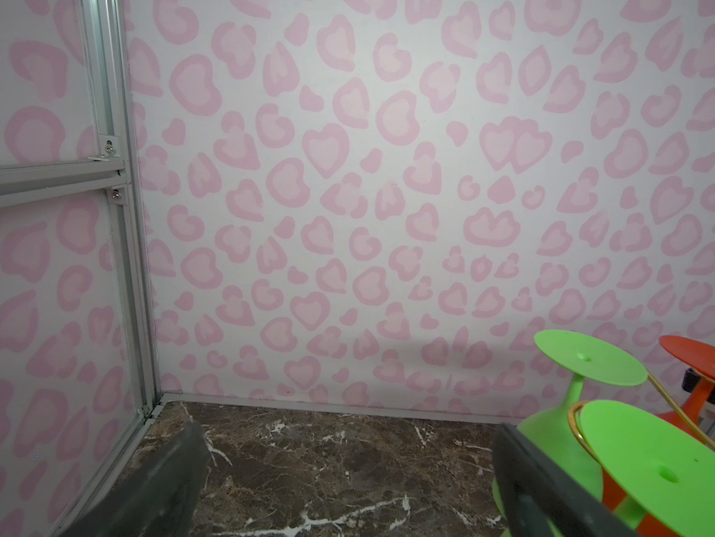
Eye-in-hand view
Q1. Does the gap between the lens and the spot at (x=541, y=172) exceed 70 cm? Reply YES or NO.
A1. NO.

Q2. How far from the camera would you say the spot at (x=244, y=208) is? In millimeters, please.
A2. Approximately 486 mm.

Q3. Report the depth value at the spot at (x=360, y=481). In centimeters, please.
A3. Looks like 47.8 cm.

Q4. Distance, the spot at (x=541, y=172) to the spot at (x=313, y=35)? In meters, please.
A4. Around 0.413 m, point to point.

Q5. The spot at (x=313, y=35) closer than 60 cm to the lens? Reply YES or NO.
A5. YES.

